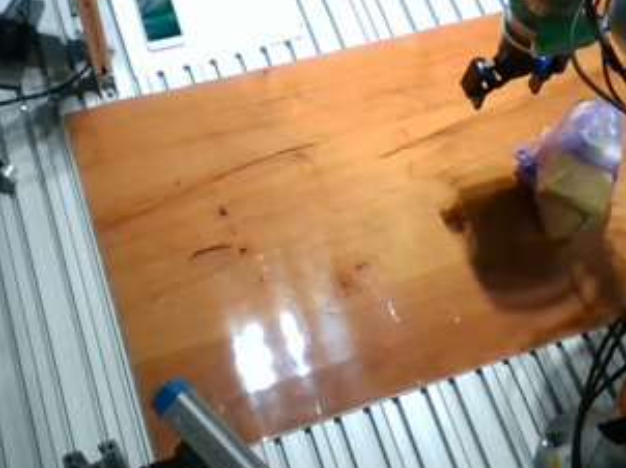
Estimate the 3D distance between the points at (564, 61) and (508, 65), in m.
0.09
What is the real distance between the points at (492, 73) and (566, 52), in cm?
10.3
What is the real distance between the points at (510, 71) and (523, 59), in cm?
5.0
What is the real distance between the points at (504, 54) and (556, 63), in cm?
12.0
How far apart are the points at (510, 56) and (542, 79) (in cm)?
11.7
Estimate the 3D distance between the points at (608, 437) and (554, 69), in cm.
53.6
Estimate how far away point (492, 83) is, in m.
1.28
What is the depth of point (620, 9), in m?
0.90
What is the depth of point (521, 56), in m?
1.21
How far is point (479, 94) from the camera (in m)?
1.30
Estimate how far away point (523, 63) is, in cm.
121.8
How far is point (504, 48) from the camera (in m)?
1.23
